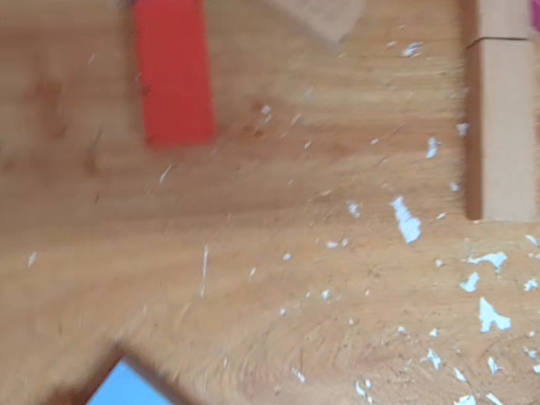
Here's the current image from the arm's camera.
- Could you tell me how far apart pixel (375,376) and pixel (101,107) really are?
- 164 mm
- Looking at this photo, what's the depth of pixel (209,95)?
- 235 mm
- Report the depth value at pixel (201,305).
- 242 mm
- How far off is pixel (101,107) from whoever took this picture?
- 243 mm
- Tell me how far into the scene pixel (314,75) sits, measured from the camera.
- 256 mm
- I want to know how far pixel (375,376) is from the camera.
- 249 mm
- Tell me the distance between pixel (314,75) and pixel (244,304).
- 102 mm
